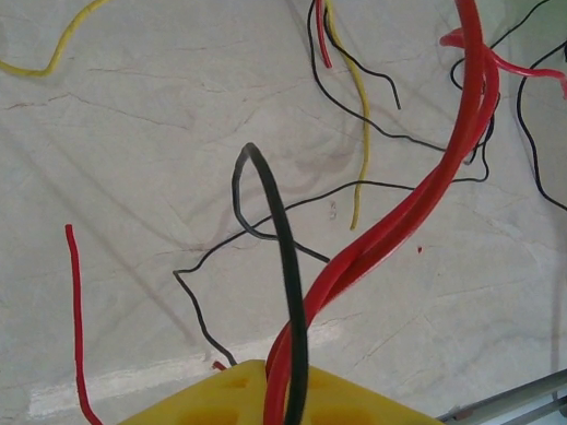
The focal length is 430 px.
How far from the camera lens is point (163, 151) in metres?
0.228

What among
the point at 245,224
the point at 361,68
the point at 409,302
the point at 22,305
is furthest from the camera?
the point at 409,302

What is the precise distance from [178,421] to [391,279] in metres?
0.250

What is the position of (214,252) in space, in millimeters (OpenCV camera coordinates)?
(-39, 23, 242)

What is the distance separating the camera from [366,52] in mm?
283

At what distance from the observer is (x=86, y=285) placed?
213 millimetres

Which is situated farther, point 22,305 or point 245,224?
point 245,224

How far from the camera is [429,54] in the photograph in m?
0.307

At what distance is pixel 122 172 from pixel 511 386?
1.153 feet

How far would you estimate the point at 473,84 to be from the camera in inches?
3.13

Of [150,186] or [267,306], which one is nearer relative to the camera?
[150,186]

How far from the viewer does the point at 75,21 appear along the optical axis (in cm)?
20.6

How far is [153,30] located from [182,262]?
12.4 centimetres

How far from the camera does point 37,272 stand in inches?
7.98

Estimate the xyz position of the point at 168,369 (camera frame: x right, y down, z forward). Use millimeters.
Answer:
(-63, 87, 232)

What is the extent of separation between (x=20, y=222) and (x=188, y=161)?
0.287 ft

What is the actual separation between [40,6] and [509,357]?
0.406 meters

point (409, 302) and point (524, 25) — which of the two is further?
point (524, 25)

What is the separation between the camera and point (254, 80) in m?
0.249

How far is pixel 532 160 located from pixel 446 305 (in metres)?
0.146

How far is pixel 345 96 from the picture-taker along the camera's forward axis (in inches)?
10.90

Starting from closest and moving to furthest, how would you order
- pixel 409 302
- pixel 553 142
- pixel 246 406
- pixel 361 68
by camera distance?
pixel 246 406 → pixel 361 68 → pixel 409 302 → pixel 553 142

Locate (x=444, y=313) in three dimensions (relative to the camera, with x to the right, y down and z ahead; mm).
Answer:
(120, 75, 322)
